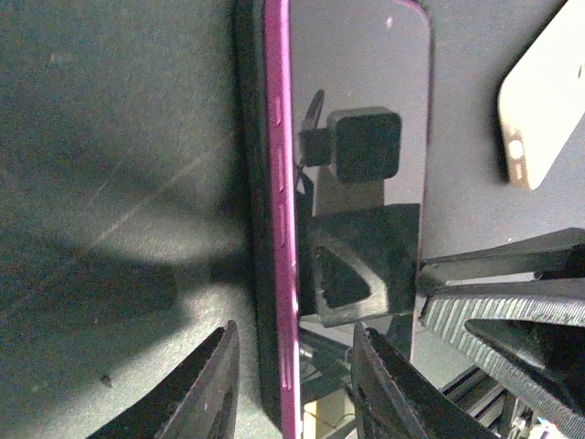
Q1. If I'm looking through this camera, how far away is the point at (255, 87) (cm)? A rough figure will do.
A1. 9 cm.

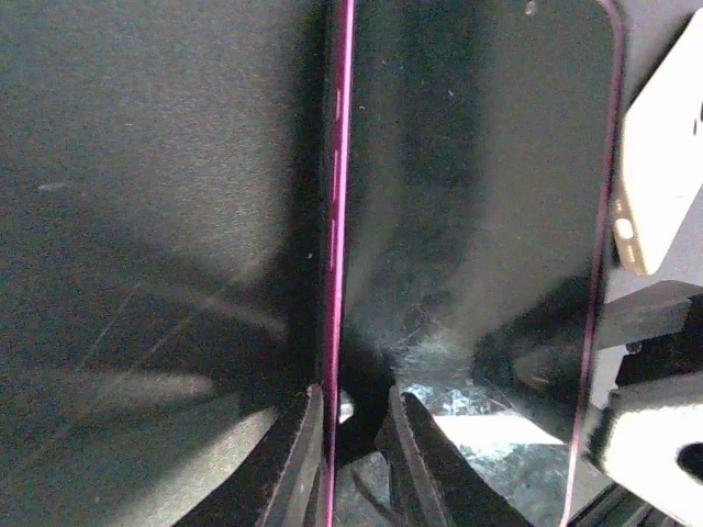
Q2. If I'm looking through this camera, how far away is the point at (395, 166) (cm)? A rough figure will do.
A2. 10 cm.

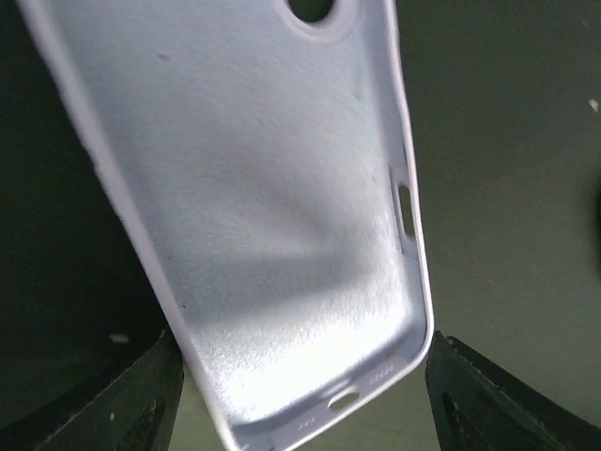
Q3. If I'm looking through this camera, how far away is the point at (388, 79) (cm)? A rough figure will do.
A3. 11 cm.

